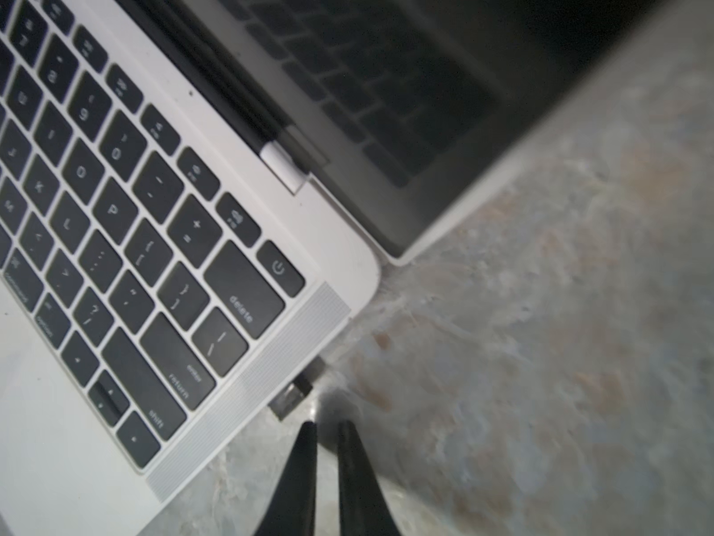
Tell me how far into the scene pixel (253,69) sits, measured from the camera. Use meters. roughly 0.082 meters
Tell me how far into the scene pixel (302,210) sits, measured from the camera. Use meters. roughly 0.082 meters
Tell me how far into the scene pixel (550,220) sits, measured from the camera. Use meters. roughly 0.079 meters
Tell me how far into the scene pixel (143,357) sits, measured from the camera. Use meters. roughly 0.101 meters
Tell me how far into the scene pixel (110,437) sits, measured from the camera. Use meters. roughly 0.109 meters
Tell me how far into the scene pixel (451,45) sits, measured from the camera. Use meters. roughly 0.072 meters
